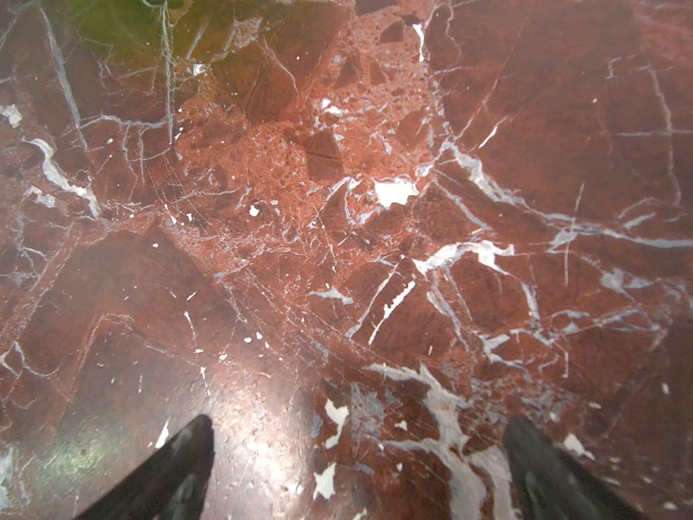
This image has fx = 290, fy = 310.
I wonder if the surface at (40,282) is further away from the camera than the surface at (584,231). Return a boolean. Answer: True
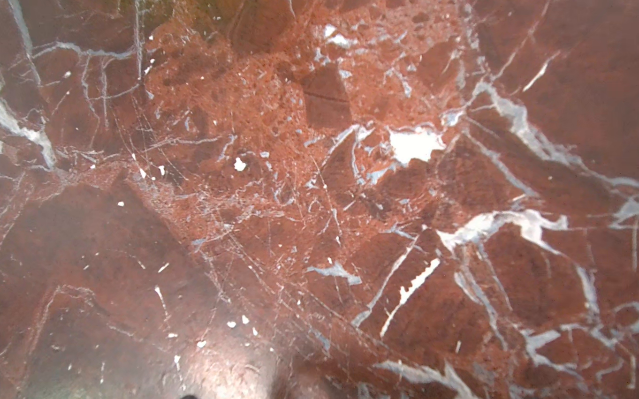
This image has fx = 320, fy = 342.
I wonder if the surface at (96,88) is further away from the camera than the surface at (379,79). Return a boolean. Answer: True
